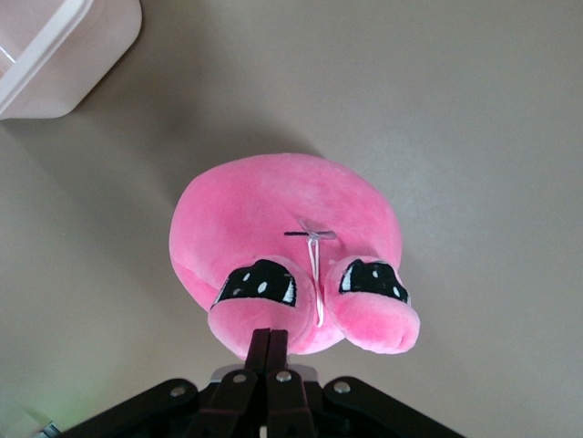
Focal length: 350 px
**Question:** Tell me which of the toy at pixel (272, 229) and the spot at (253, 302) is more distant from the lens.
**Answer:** The toy at pixel (272, 229)

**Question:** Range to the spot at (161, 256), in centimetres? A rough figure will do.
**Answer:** 47 centimetres

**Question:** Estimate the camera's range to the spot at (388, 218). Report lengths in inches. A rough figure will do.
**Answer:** 14 inches

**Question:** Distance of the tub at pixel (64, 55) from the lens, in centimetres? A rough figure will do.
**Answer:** 32 centimetres

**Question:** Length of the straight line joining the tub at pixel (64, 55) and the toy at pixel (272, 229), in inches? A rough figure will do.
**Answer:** 10 inches

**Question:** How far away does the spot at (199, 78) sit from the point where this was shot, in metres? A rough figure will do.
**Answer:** 0.42 metres

